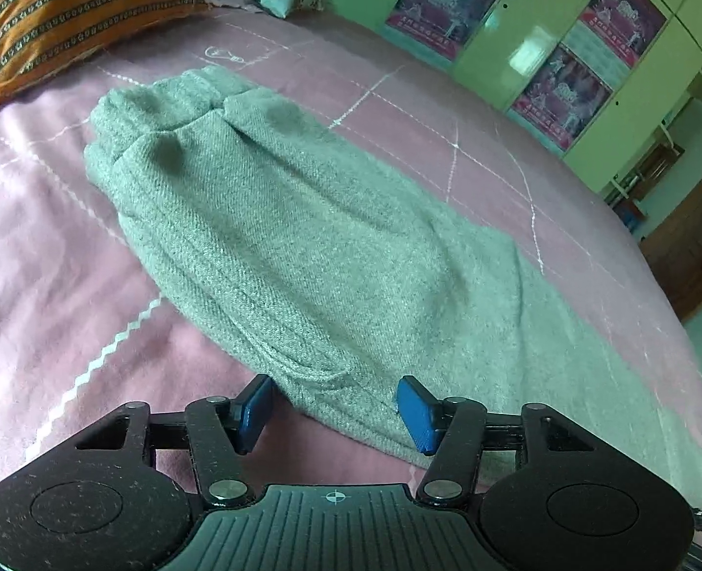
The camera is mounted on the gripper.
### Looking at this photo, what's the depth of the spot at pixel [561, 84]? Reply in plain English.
The z-distance from the camera to the spot at pixel [561, 84] is 57.1 in.

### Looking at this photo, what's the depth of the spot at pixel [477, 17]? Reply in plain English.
The z-distance from the camera to the spot at pixel [477, 17] is 53.5 in.

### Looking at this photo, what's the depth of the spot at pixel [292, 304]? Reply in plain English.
The z-distance from the camera to the spot at pixel [292, 304] is 6.5 in.

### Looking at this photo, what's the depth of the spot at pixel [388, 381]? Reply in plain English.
The z-distance from the camera to the spot at pixel [388, 381] is 6.9 in.

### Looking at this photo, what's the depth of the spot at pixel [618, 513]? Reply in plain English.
The z-distance from the camera to the spot at pixel [618, 513] is 1.7 in.

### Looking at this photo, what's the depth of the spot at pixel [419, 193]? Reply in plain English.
The z-distance from the camera to the spot at pixel [419, 193] is 12.6 in.

